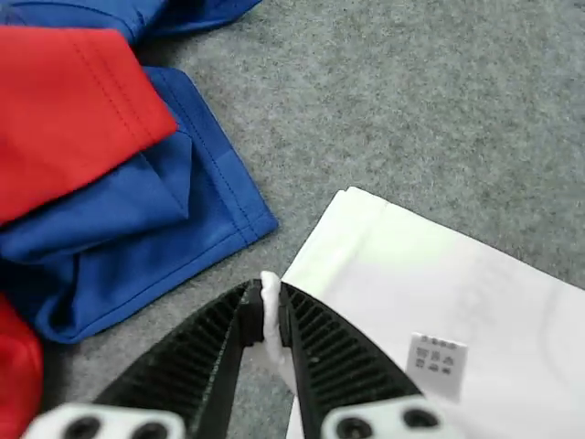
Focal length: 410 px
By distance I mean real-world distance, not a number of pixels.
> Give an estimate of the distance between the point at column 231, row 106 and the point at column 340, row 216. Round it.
0.09 m
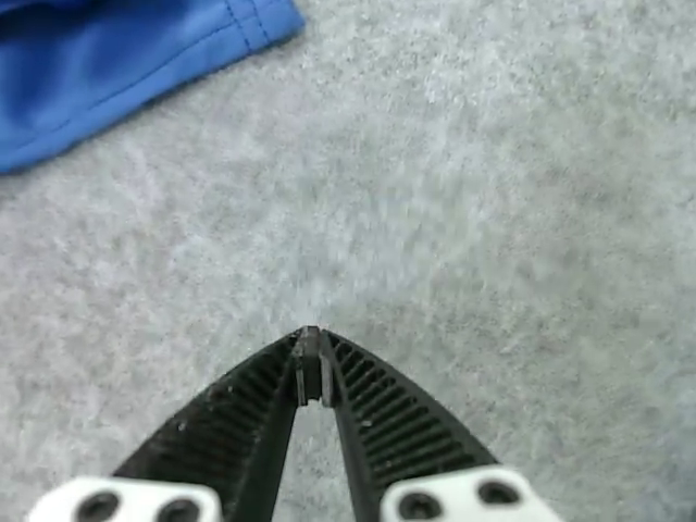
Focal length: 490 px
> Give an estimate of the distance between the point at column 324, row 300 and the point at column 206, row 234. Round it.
0.04 m
